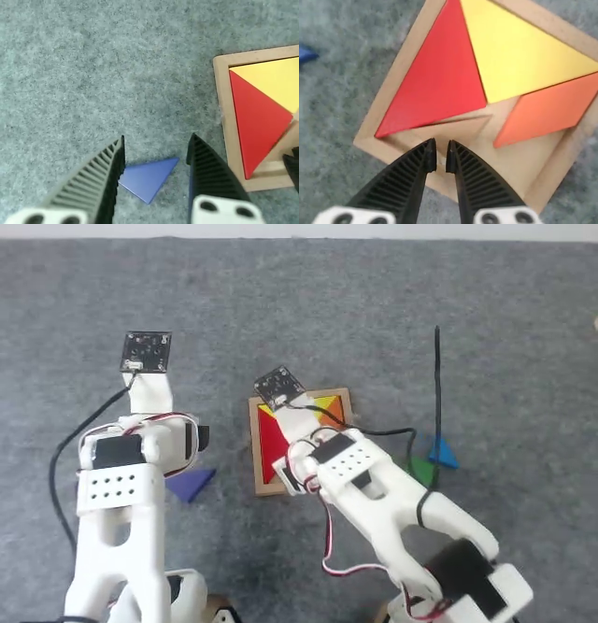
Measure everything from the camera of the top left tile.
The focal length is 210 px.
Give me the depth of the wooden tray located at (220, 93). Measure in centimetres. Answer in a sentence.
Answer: In camera coordinates, the wooden tray located at (220, 93) has a depth of 19.1 cm.
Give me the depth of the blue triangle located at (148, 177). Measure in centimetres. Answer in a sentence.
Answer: In camera coordinates, the blue triangle located at (148, 177) has a depth of 18.6 cm.
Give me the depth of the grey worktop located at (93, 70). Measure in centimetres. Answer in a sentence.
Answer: In camera coordinates, the grey worktop located at (93, 70) has a depth of 20.2 cm.
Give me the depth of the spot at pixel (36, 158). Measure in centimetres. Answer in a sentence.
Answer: In camera coordinates, the spot at pixel (36, 158) has a depth of 19.9 cm.
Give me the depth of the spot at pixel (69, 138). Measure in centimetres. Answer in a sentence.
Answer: In camera coordinates, the spot at pixel (69, 138) has a depth of 19.9 cm.
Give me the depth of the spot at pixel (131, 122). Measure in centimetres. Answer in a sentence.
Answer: In camera coordinates, the spot at pixel (131, 122) has a depth of 19.8 cm.
